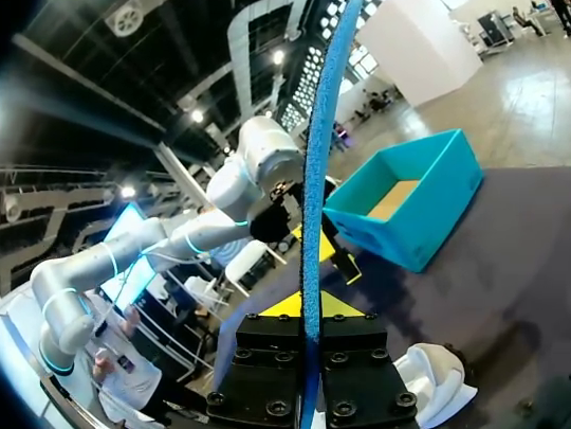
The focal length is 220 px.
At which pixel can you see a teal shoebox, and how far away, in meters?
(404, 211), 0.330 meters

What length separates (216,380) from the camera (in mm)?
541

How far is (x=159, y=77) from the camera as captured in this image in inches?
156.49

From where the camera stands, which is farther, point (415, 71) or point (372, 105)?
point (372, 105)

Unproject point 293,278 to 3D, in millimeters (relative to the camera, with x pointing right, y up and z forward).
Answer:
(25, -224, 767)

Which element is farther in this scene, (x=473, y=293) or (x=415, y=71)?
(x=415, y=71)

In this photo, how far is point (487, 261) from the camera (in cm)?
23.9

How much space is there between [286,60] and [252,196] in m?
8.19

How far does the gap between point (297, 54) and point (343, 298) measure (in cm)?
839.3

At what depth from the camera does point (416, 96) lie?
466.5 cm

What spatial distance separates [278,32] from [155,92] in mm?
3925

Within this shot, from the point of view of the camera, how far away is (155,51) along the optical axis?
10.522 ft

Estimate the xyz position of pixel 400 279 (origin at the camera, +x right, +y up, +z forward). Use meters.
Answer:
(0.224, -0.130, 0.386)

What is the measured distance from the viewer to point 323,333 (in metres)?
0.08

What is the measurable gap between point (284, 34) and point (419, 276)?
7490 mm

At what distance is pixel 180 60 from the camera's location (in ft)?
13.03

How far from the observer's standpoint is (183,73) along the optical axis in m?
4.43

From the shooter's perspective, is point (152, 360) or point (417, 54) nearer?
point (152, 360)

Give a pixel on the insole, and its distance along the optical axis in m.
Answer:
(315, 161), 0.072 m
